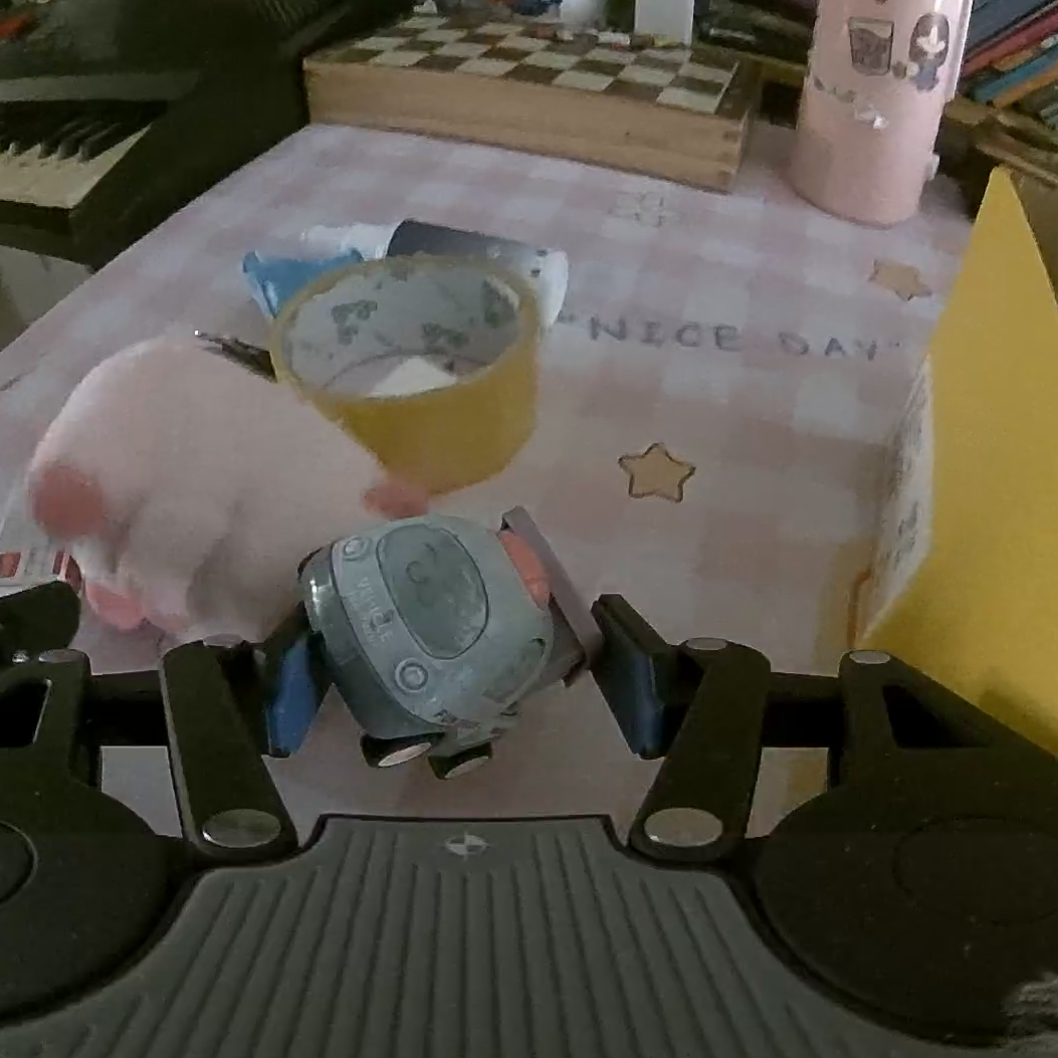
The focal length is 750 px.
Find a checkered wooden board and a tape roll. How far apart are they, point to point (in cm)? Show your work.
Checkered wooden board: pixel (697, 78), depth ~ 40.4 cm
Tape roll: pixel (435, 328), depth ~ 28.2 cm
Gap in the image plane ~ 23.2 cm
Depth gap = 40.4 - 28.2 = 12.2 cm
Distance = sqrt(gap in the image plane**2 + depth gap**2) = sqrt(23.2**2 + 12.2**2) = 26.2 cm
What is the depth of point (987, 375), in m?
0.149
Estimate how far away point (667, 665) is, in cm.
9.6
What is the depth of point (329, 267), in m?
0.293
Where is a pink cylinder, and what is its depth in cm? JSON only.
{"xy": [892, 11], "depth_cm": 28.6}
